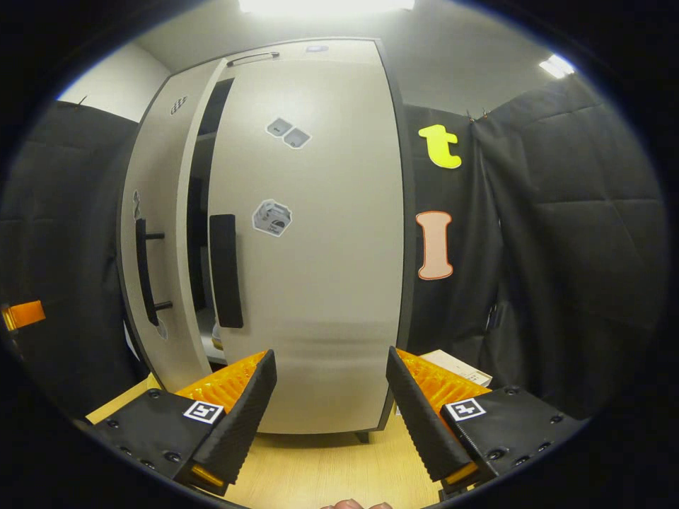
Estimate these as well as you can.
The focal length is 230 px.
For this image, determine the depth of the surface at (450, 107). Approximately 78.2 cm
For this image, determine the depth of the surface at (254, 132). Approximately 22.4 cm
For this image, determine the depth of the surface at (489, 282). Approximately 77.1 cm
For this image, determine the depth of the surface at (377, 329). Approximately 27.6 cm
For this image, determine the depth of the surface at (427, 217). Approximately 78.4 cm
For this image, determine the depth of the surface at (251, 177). Approximately 22.8 cm
